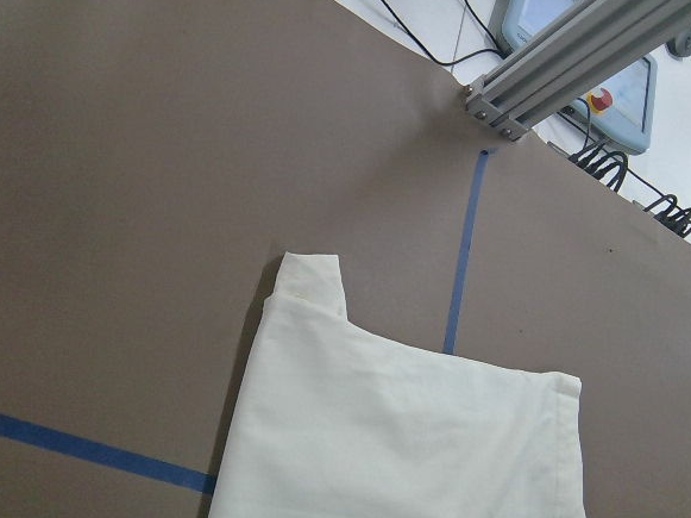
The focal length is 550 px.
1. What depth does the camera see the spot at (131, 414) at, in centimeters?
31.6 cm.
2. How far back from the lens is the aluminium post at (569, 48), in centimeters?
Approximately 44.3 cm.
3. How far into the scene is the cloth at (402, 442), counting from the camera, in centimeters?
It's about 39.1 cm away.
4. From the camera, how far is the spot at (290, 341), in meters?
0.371 m.
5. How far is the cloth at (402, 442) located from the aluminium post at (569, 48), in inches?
Estimated: 13.2 in.
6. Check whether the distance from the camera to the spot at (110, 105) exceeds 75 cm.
no
